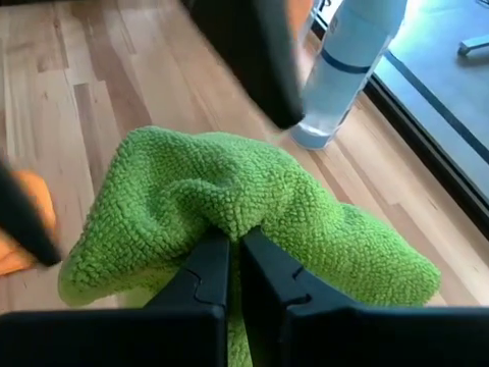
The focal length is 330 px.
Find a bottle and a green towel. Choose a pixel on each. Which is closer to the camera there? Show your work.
Bottle: pixel (366, 21), depth ≈ 28.3 cm
Green towel: pixel (189, 182), depth ≈ 10.5 cm
Compare the depths: 10.5 < 28.3
Closer: green towel
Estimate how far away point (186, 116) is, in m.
0.44
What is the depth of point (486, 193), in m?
1.52
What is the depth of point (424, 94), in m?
1.88
